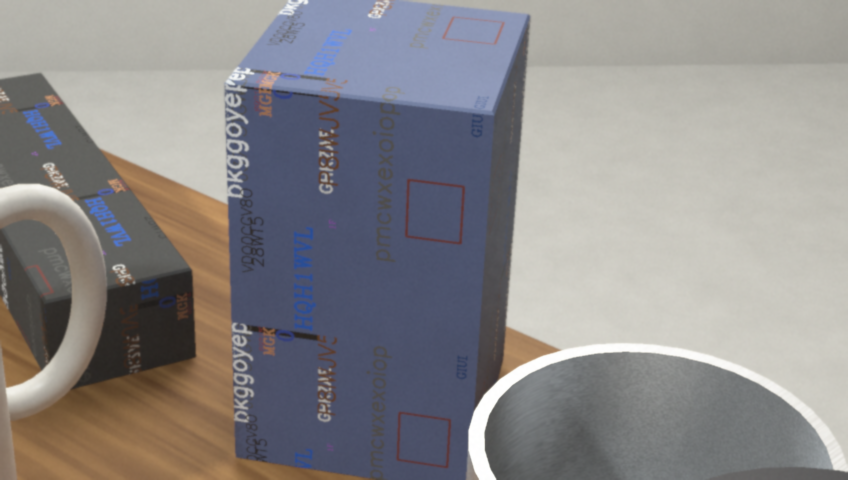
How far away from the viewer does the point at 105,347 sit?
0.486 metres

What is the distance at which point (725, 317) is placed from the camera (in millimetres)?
2107

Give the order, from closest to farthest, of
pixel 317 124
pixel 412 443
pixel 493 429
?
1. pixel 493 429
2. pixel 317 124
3. pixel 412 443

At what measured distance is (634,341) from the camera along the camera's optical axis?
2.045m

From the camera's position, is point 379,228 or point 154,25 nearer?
point 379,228

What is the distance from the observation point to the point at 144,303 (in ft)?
1.594

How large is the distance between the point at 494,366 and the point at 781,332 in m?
1.670

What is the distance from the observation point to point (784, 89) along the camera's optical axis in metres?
2.816

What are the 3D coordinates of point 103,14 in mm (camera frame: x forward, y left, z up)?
(2711, 583, 410)

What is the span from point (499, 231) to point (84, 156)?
19.0cm

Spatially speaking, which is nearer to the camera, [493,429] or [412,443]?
[493,429]

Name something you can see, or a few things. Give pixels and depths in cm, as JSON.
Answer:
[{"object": "box", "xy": [372, 232], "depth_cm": 41.1}]

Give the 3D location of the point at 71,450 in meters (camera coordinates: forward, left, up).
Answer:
(0.461, 0.109, -0.065)

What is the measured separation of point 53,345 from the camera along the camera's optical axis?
47.6cm

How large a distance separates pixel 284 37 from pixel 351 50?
2.1 centimetres

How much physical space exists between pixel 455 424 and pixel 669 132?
2247mm

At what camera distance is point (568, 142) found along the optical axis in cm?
258.0

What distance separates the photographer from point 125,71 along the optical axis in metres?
2.768
